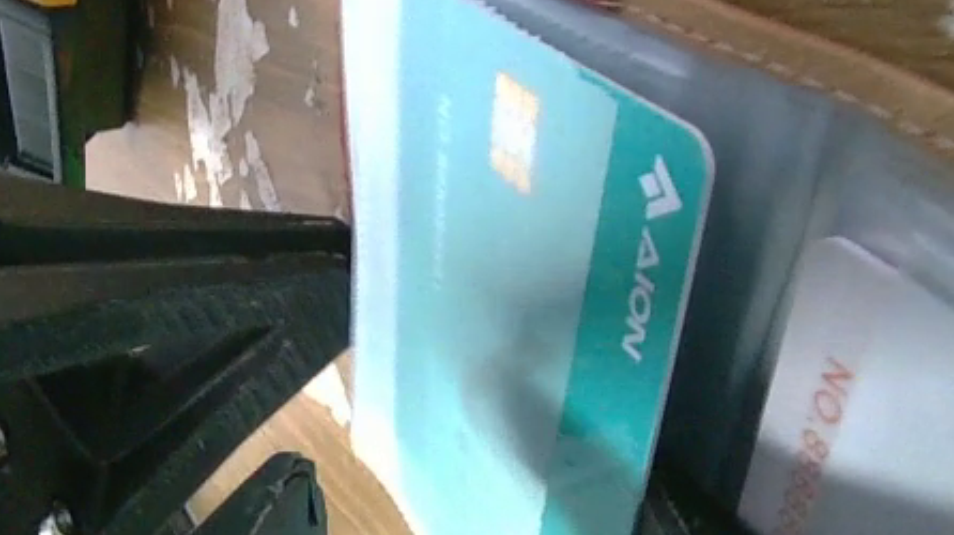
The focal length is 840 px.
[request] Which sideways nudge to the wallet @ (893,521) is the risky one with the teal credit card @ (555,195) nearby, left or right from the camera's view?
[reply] left
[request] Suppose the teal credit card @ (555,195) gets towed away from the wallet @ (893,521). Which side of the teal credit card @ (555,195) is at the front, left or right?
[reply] left
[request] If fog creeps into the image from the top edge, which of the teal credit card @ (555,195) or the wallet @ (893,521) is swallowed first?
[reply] the teal credit card
